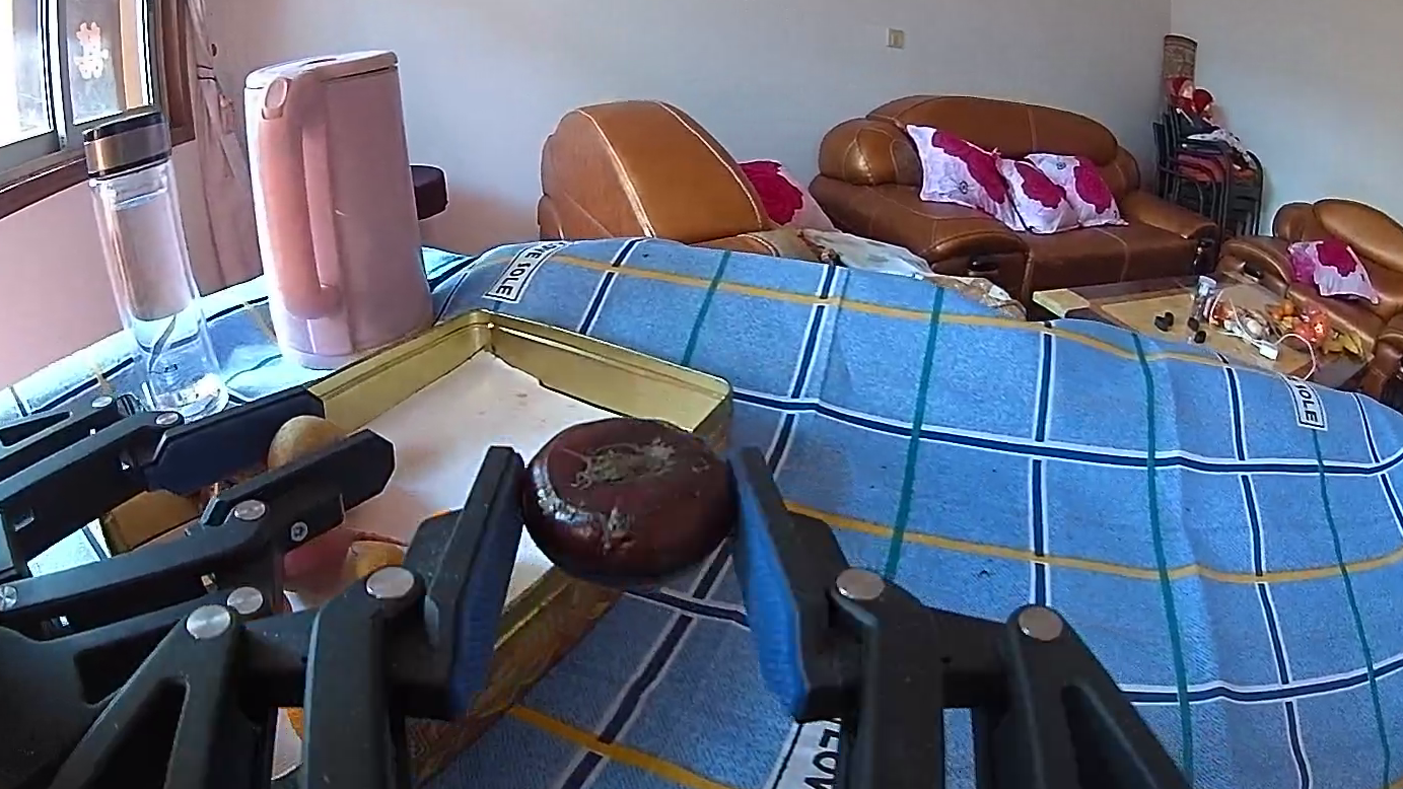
Before the grasp: does the dark red-brown fruit fit within a 0.68 in grip aperture? Yes or no?
no

